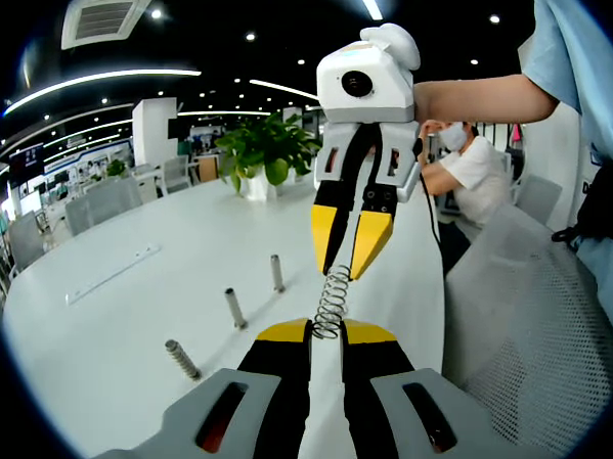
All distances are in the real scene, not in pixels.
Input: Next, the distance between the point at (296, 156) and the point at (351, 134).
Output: approx 22 in
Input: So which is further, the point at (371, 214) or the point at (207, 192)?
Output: The point at (207, 192) is more distant.
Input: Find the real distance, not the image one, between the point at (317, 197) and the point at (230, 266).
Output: They're about 11 in apart.
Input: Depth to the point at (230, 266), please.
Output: The point at (230, 266) sits about 15 in away.
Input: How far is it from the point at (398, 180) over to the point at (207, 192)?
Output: I get 38 in.
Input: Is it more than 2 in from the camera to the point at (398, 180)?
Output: yes
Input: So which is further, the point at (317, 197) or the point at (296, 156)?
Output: That's the point at (296, 156).
